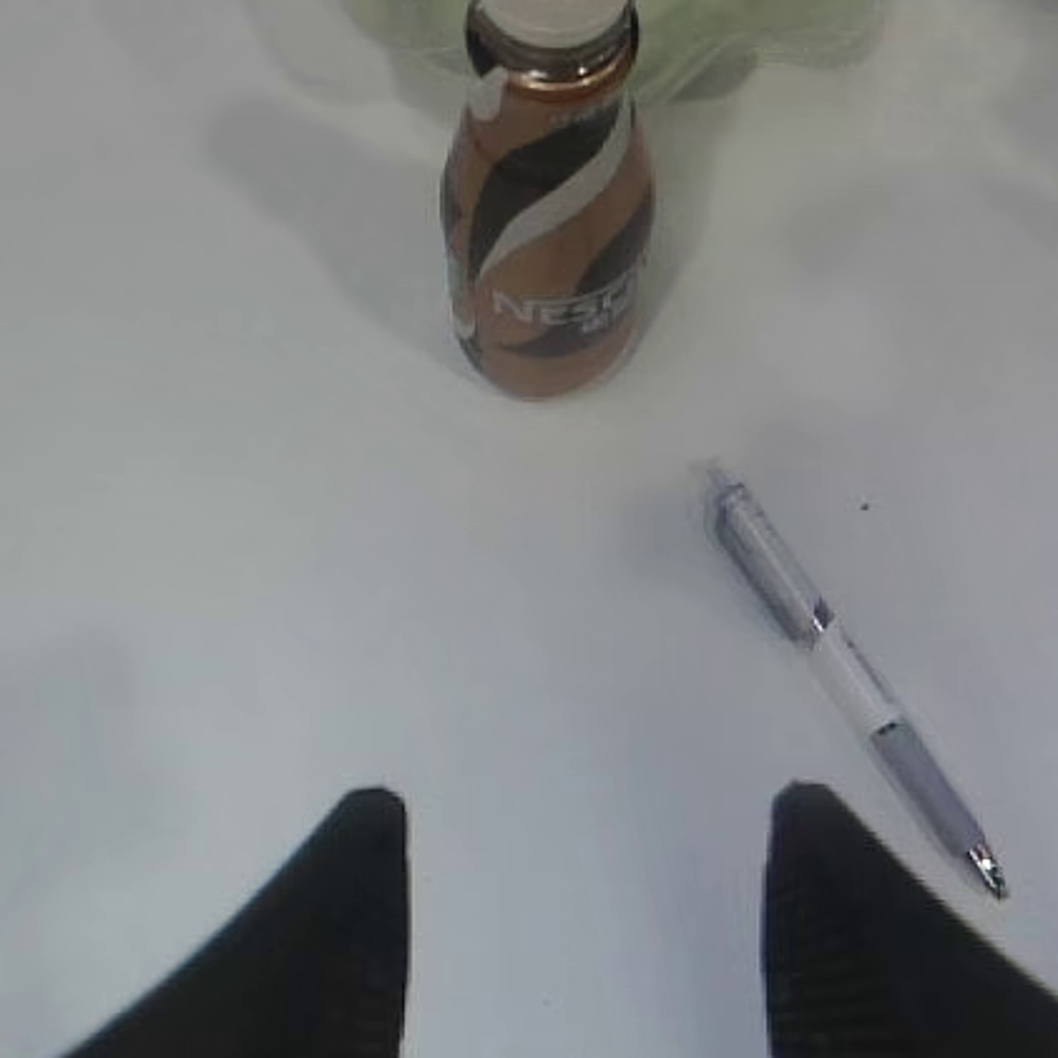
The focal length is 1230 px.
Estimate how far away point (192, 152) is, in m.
0.41
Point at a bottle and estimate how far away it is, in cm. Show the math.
Location: (549, 174)
Edges: (443, 192), (652, 192)
Size in pixels = 652 - 443 = 209 px
True size: about 5.2 cm
Distance from the camera = focal length * true size / size in pixels = 1230 * 5.2 / 209 = 30.6 cm
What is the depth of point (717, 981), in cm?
33.9
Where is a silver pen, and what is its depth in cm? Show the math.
Location: (745, 534)
Edges: (711, 484), (1000, 898)
Size in pixels = sqrt((1000 - 711)^2 + (898 - 484)^2) = 505 px
True size: about 14.4 cm
Distance from the camera = focal length * true size / size in pixels = 1230 * 14.4 / 505 = 35.1 cm
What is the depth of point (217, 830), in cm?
34.7
